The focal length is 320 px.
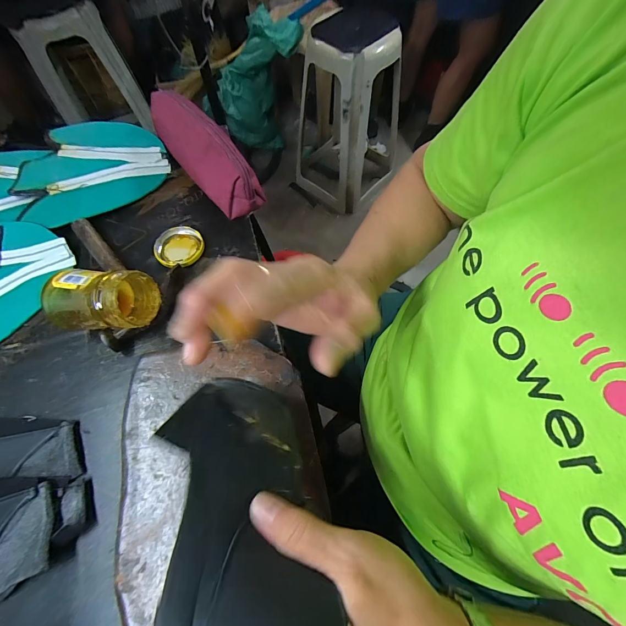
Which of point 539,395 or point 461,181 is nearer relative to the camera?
point 539,395

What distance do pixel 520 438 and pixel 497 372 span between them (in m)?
0.04

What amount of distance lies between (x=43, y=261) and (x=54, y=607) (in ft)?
1.15

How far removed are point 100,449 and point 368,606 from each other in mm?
282

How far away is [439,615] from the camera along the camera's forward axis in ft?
0.55

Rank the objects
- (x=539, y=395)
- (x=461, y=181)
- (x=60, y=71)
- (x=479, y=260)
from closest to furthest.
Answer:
1. (x=539, y=395)
2. (x=479, y=260)
3. (x=461, y=181)
4. (x=60, y=71)

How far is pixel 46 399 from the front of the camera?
13.19 inches

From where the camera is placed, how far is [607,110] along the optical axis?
15.3cm

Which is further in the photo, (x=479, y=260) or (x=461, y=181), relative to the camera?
(x=461, y=181)

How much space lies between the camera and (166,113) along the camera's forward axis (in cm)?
43.5

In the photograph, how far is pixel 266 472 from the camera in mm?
218

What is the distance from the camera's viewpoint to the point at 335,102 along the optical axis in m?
1.44

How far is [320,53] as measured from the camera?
949 millimetres

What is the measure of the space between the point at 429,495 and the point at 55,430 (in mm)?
367

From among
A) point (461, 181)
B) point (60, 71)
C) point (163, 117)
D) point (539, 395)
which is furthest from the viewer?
point (60, 71)

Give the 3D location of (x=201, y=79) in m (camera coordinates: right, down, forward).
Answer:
(-0.464, -0.968, 1.340)

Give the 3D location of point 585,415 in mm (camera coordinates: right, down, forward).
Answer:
(145, 55, 172)

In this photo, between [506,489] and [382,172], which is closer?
[506,489]

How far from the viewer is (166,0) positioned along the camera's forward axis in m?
1.44

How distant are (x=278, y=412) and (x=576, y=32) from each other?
0.952ft

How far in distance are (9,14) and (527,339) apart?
181.9cm

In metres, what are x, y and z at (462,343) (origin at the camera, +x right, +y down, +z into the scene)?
(0.104, 0.021, 0.225)

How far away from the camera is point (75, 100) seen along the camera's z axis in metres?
1.35
